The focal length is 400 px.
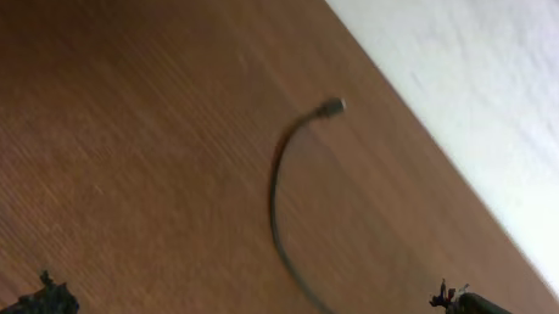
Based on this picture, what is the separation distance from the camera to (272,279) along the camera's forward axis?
287 mm

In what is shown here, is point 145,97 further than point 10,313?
Yes

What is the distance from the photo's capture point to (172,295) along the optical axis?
0.245 metres

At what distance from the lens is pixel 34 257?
21.3cm

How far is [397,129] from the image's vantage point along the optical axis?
1.437 ft

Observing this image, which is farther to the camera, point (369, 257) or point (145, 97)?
point (369, 257)

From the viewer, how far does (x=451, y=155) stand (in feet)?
1.563

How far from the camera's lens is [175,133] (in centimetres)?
28.8

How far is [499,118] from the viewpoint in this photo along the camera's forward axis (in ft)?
1.388

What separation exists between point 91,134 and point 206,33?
0.137 m

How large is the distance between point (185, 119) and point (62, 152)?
0.089 meters

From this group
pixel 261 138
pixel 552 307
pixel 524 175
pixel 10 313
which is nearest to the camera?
pixel 10 313

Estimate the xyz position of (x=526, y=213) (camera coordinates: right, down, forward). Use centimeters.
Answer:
(29.1, 6.7, 46.7)

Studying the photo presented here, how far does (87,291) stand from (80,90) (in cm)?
13.0

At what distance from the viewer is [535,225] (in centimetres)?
47.0

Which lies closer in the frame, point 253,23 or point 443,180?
point 253,23

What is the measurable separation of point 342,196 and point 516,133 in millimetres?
214

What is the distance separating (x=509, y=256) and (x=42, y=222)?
48.8 cm

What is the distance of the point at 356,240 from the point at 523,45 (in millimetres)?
241

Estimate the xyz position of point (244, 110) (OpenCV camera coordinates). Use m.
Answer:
(-0.030, -0.039, 0.331)

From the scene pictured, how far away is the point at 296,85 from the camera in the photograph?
375 millimetres

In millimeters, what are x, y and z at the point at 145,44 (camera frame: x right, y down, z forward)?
(-102, -86, 302)

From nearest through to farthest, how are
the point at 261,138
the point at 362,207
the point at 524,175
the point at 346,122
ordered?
the point at 261,138 → the point at 362,207 → the point at 346,122 → the point at 524,175
